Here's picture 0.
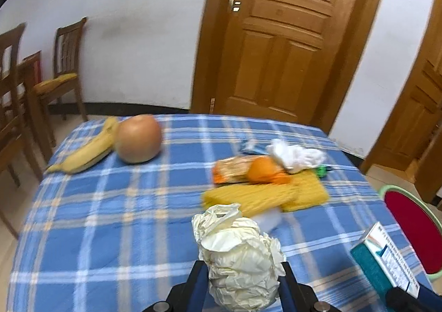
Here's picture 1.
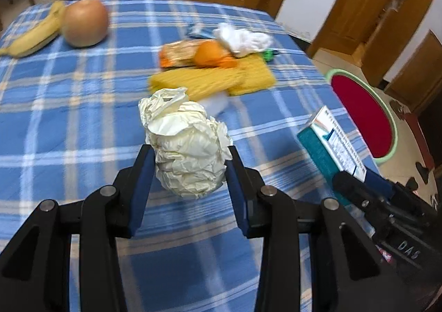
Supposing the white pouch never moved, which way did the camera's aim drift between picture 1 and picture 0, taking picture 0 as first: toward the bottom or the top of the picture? the bottom
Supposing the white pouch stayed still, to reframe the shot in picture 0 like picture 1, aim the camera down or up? down
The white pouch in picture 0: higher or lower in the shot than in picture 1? lower
